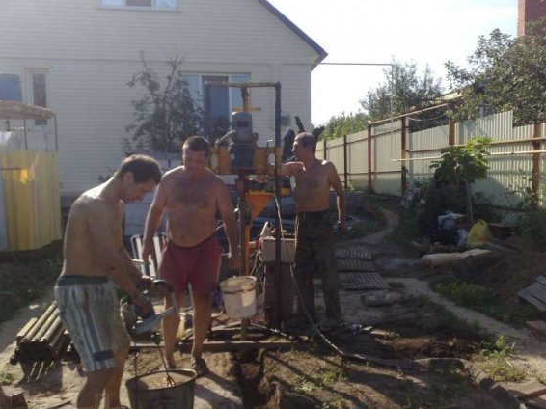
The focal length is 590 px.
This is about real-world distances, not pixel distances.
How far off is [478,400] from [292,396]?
1.35 meters

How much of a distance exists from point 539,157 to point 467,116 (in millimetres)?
8769

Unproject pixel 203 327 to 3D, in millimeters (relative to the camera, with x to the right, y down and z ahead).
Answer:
(-580, 1020, 4844)

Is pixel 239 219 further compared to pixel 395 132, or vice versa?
pixel 395 132

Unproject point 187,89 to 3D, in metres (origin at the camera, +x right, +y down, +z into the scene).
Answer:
(-2.04, -2.76, 14.04)

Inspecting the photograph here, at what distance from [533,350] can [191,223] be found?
11.0ft

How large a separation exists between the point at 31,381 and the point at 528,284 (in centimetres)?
572

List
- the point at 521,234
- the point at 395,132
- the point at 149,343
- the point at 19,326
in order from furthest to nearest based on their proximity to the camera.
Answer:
the point at 395,132
the point at 521,234
the point at 19,326
the point at 149,343

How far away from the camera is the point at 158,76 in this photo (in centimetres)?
1436

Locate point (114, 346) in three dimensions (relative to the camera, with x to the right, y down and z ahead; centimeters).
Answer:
(-94, 85, 348)

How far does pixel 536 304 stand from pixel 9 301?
6336mm

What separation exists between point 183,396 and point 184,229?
1520mm

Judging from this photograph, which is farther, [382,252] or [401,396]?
[382,252]

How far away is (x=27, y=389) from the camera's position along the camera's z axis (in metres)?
4.67

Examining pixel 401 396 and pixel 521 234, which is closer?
pixel 401 396

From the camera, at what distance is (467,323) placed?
612cm

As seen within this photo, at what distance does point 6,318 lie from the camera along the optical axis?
6.87 metres

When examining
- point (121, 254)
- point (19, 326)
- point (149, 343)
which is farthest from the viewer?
point (19, 326)

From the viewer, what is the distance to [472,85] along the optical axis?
61.3ft

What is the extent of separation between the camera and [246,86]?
5.63 m

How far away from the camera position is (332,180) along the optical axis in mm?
5861

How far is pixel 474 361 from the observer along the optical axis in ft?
16.6

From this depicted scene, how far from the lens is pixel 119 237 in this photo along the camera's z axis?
11.5ft
